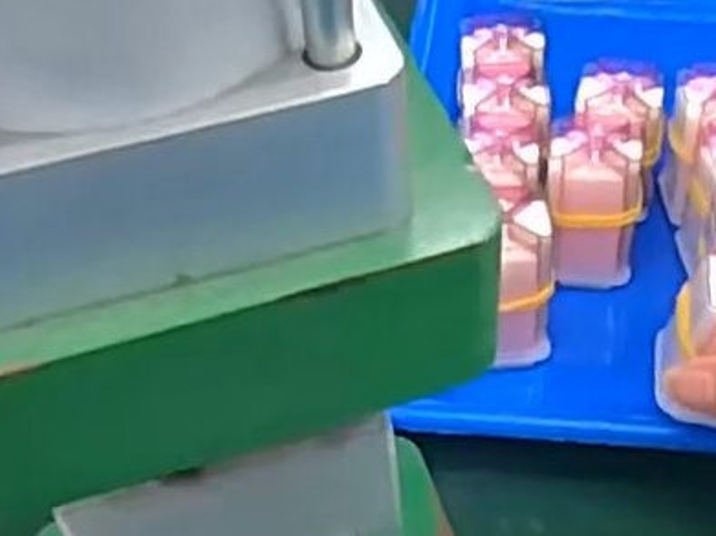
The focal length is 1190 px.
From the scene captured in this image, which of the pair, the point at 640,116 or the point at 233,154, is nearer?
the point at 233,154

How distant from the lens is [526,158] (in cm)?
44.8

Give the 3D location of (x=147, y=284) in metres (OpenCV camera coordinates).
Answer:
(-0.031, 0.002, 0.173)

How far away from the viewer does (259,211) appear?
0.17 m

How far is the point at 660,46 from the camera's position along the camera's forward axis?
2.086 feet

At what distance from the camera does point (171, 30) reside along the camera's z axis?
0.503ft

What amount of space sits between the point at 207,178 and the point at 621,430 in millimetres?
277

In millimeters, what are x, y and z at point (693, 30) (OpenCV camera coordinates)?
(177, -126, 630)

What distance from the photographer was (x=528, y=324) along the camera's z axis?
44.1cm

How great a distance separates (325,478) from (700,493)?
0.673ft

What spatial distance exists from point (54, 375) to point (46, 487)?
0.02 meters

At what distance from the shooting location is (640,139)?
457 millimetres

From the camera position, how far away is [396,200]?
0.584 ft

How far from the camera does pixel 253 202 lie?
0.559 feet

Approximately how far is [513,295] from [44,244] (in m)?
0.28

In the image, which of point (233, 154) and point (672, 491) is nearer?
point (233, 154)

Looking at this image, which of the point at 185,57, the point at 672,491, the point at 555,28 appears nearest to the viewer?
the point at 185,57

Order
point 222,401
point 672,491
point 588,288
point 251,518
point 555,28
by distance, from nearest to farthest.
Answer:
point 222,401, point 251,518, point 672,491, point 588,288, point 555,28

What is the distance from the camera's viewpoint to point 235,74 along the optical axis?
0.16 meters

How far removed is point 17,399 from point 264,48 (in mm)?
60

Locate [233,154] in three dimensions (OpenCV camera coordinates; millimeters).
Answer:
(-17, -16, 163)

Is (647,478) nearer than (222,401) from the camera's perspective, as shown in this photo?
No
